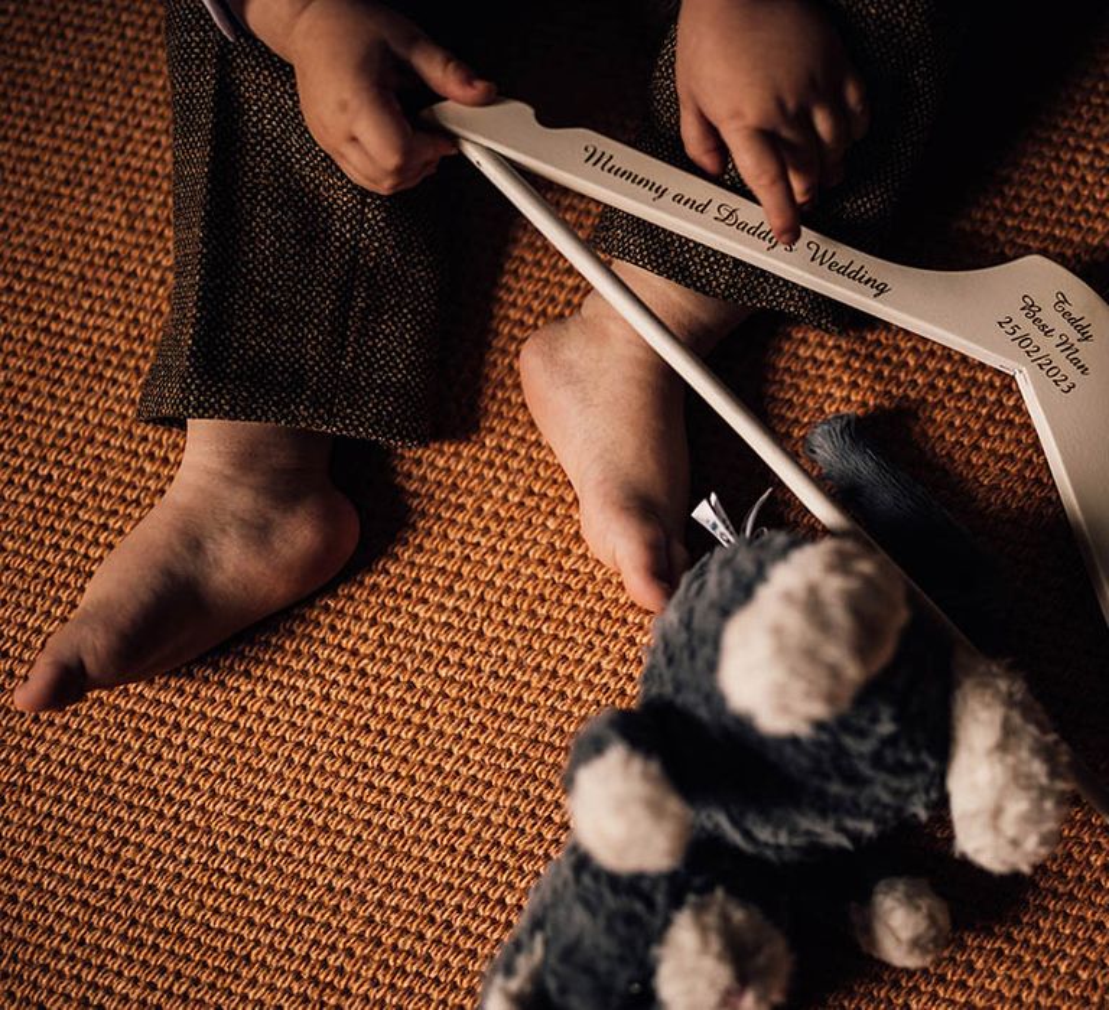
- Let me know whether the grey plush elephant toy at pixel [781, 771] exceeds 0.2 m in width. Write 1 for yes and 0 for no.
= 0
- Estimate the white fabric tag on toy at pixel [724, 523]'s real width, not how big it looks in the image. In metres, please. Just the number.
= 0.023
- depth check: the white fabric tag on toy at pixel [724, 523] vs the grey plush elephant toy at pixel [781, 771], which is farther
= white fabric tag on toy
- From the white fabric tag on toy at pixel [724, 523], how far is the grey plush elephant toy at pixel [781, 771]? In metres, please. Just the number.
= 0.126
